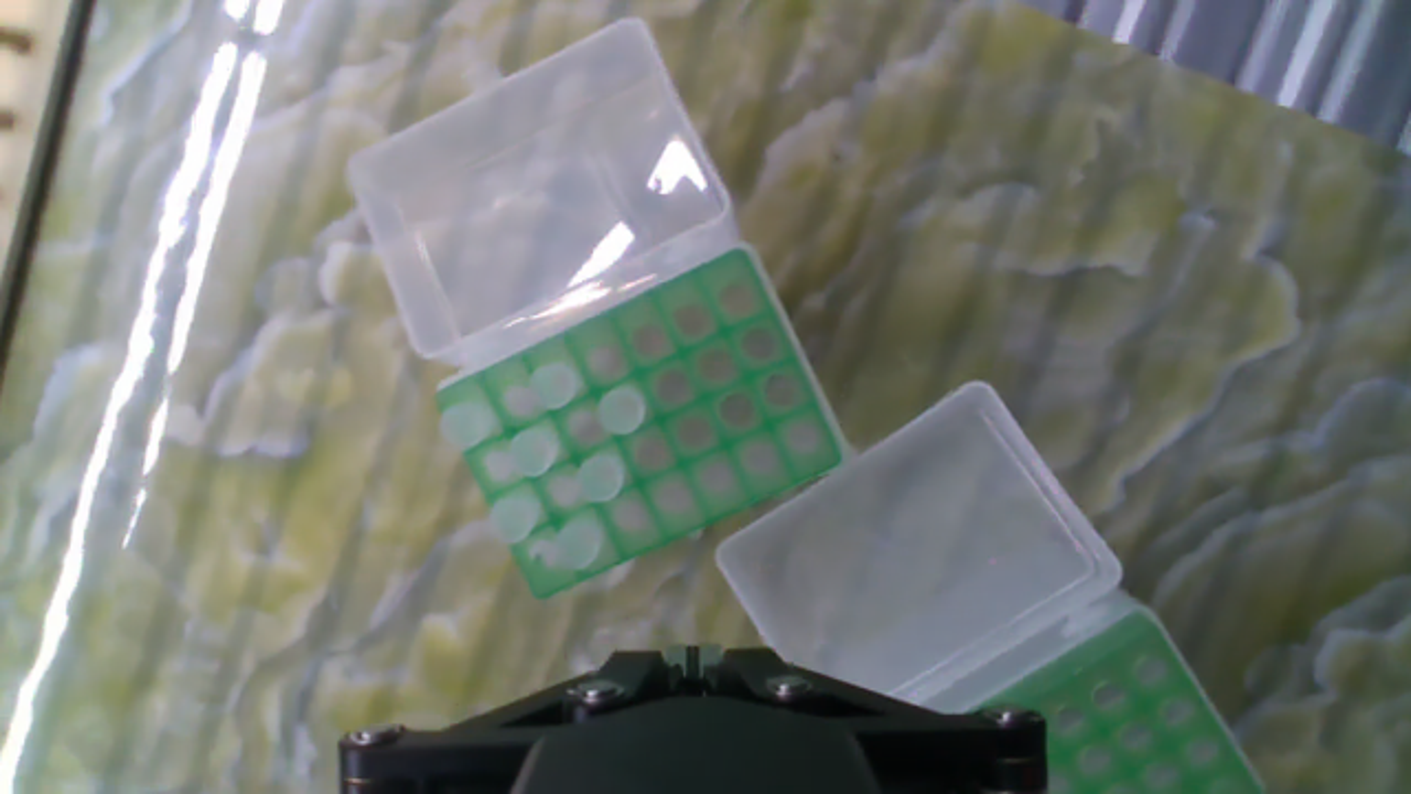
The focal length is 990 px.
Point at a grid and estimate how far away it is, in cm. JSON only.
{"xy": [649, 422], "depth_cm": 34.0}
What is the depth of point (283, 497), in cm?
49.1
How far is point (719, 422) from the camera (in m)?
0.342
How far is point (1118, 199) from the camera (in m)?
0.459
